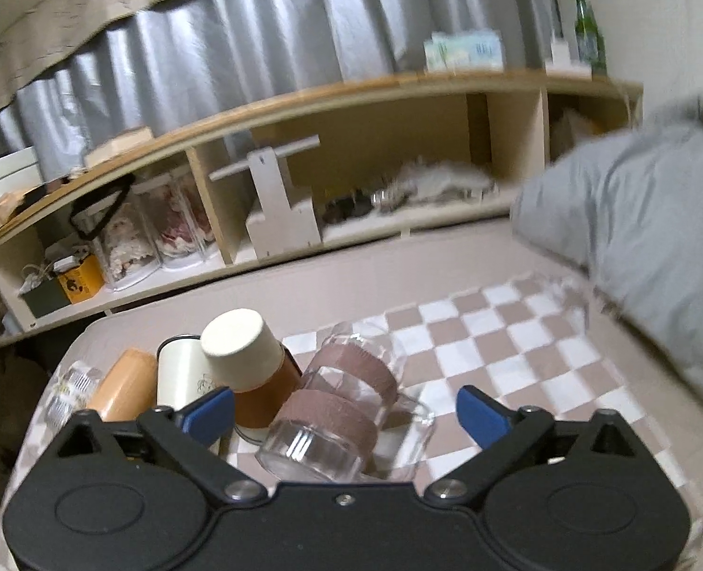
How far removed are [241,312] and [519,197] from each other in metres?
0.543

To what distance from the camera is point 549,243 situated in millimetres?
547

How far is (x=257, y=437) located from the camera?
28.1 centimetres

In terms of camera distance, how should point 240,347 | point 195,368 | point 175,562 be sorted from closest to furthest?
point 175,562, point 240,347, point 195,368

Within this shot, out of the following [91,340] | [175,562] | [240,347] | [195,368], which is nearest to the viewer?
[175,562]

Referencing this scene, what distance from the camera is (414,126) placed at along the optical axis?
32.48 inches

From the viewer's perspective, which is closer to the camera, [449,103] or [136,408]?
[136,408]

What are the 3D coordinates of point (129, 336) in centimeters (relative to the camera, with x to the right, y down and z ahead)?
(-41.5, 9.0, 55.9)

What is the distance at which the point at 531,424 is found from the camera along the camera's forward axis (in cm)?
7.5

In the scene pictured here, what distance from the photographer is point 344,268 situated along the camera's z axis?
24.31 inches

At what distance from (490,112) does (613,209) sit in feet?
1.725

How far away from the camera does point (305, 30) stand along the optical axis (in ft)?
2.326

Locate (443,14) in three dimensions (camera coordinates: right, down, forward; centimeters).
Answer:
(25.4, -75.1, 73.1)

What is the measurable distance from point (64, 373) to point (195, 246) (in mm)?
388

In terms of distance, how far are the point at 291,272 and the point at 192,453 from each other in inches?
23.02

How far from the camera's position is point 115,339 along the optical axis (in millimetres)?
554

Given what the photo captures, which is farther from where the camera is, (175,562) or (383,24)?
(383,24)

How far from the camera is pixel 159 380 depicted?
0.290 metres

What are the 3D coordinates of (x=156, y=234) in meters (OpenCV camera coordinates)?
(-0.450, -0.123, 0.718)

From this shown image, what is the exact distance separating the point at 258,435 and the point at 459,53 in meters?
0.797

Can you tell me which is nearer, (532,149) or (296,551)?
(296,551)

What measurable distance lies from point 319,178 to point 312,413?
727mm

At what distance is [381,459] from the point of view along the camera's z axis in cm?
25.5
